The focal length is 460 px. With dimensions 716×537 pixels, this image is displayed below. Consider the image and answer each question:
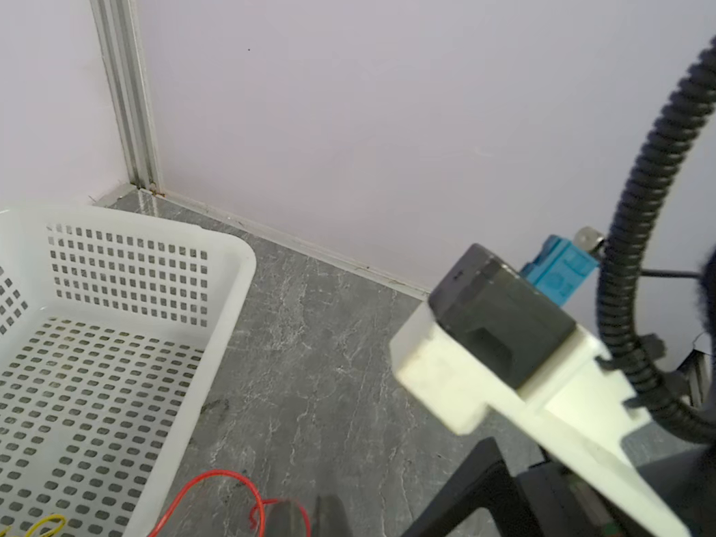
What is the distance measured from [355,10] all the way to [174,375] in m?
0.373

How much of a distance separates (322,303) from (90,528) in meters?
0.284

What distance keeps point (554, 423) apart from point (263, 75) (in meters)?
0.491

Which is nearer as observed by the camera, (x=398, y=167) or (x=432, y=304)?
(x=432, y=304)

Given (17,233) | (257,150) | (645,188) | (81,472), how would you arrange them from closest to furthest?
(645,188)
(81,472)
(17,233)
(257,150)

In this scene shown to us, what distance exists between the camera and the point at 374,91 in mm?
493

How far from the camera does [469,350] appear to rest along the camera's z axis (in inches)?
5.22

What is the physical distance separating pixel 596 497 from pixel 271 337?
0.345 metres

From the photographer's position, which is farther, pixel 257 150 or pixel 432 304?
pixel 257 150

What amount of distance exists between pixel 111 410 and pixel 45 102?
361 millimetres

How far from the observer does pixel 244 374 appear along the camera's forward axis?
16.76 inches

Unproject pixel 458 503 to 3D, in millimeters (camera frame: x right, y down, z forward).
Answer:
(39, 87, 190)

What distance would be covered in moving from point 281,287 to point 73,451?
0.251 metres

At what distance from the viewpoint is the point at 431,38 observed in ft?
1.472

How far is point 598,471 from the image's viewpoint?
0.135 meters

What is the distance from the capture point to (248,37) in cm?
50.6

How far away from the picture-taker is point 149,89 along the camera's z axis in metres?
0.589

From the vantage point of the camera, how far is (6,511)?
302 mm

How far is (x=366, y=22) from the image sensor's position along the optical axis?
458 millimetres

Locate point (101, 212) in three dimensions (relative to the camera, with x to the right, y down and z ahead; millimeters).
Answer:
(-237, -48, 396)

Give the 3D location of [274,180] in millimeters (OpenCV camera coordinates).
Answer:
(-113, -110, 601)

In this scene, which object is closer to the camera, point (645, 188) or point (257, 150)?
point (645, 188)

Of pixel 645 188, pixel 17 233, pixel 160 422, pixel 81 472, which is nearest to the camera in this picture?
pixel 645 188
